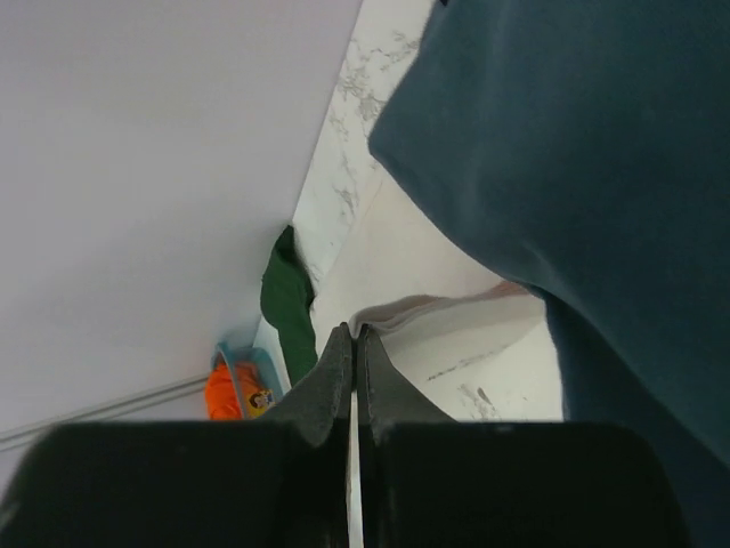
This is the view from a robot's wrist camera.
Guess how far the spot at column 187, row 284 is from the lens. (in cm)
64.4
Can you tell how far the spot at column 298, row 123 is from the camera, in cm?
46.6
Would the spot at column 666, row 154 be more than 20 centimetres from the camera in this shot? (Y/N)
N
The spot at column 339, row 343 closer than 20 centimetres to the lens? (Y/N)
Y
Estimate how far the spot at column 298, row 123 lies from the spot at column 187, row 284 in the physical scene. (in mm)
310
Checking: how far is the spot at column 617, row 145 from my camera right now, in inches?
4.3
